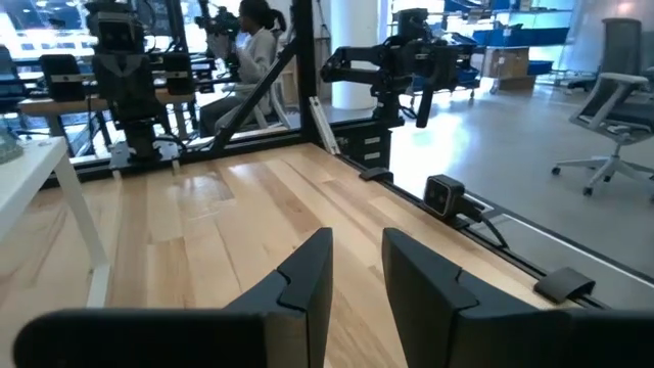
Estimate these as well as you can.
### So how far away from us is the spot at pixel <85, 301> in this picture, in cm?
Around 34.9cm.

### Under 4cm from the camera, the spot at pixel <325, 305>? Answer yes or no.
No

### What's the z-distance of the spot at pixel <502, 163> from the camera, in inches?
Maybe 129.2in.

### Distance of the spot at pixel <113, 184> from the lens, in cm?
Approximately 63.5cm.

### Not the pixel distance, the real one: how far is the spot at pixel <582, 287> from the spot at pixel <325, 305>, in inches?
My estimate is 14.9in.

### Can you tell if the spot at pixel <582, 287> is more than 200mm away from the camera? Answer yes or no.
Yes

